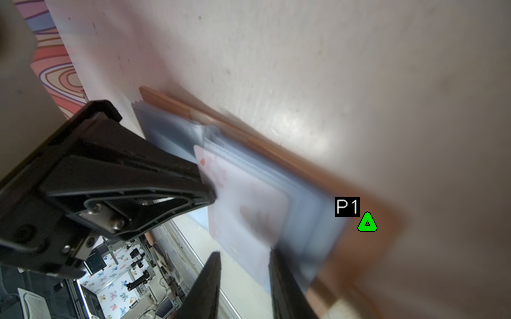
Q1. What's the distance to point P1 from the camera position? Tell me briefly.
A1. It's 60 mm away.

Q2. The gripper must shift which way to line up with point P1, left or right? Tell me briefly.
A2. I'm going with right.

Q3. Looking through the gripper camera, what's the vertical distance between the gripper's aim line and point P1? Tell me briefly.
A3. 44 mm up in the tool frame.

